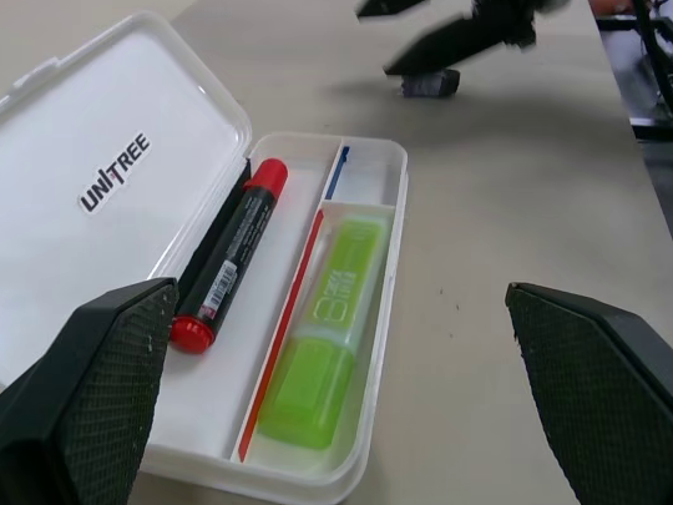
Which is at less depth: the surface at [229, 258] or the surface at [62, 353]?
It looks like the surface at [62, 353] is nearer.
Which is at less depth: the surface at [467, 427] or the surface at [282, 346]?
It looks like the surface at [467, 427] is nearer.
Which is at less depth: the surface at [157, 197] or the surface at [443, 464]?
It looks like the surface at [443, 464] is nearer.
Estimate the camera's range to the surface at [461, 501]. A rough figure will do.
I'd estimate 150 millimetres.
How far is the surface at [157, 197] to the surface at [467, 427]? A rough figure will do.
That's roughly 159 millimetres.
